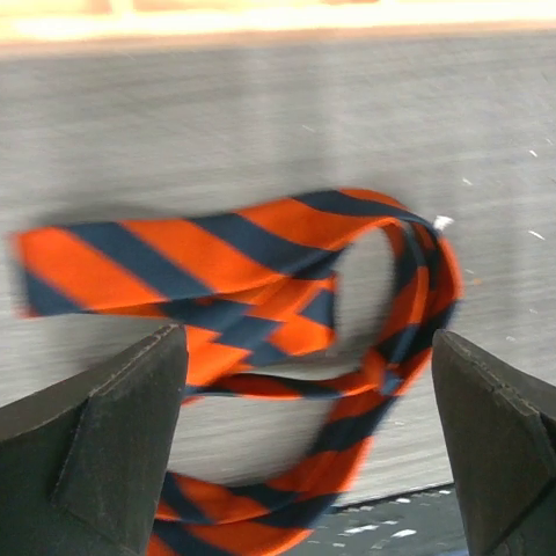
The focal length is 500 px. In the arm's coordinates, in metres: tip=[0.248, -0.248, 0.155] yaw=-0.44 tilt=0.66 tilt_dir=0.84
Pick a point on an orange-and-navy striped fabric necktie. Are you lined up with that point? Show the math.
Orange-and-navy striped fabric necktie: at (228, 272)
Spot straight below the gripper: (262, 262)
Offset right in the image ≈ -0.017 m
Offset up in the image ≈ -0.005 m
Image right, in the arm's axes = (cos(yaw), sin(yaw)) = (cos(-0.44), sin(-0.44)) = (0.905, -0.426)
Image up, in the arm's axes = (-sin(yaw), cos(yaw)) = (0.426, 0.905)
Move = offset right × image right + offset up × image up = -0.017 × (0.905, -0.426) + (-0.005) × (0.426, 0.905) = (-0.018, 0.003) m
Target = tip + move = (0.248, -0.248) + (-0.018, 0.003) = (0.230, -0.245) m
Distance to move = √((-0.018)² + 0.003²) = 0.018 m
Lined up (within 0.02 m)? 0.018 < 0.02, so yes
